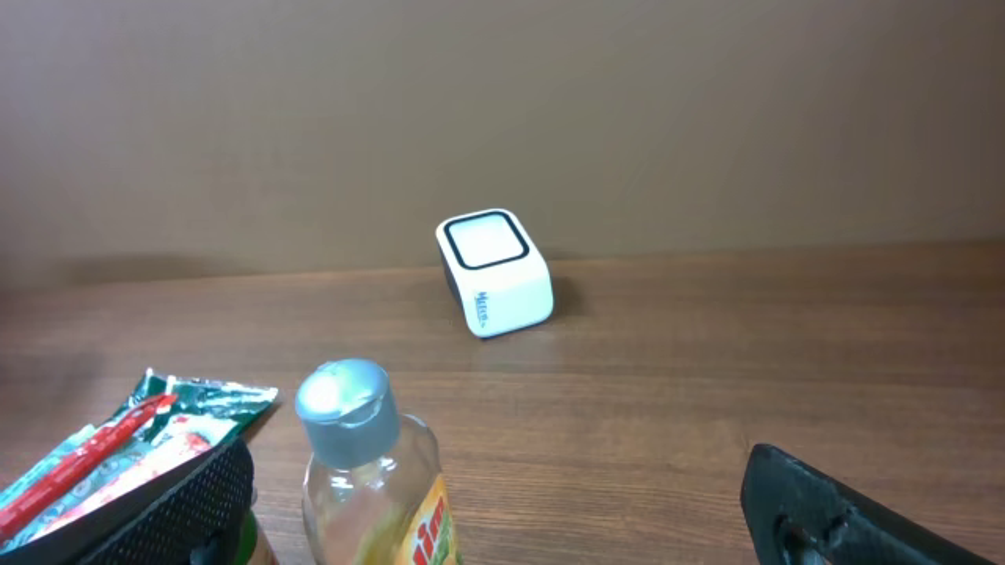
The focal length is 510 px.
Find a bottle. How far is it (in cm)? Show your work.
Position in the image: (379, 520)
Edge pixels: (304, 482), (437, 454)
Size in the image = sqrt((437 - 304)^2 + (482 - 454)^2) = 136 px
True size: about 4.9 cm
Depth = focal length * true size / size in the image = 510 * 4.9 / 136 = 18.4 cm
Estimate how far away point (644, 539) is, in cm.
28.2
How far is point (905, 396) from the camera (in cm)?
35.4
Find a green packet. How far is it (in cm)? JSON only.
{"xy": [217, 407], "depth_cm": 42.7}
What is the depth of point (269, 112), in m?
0.612
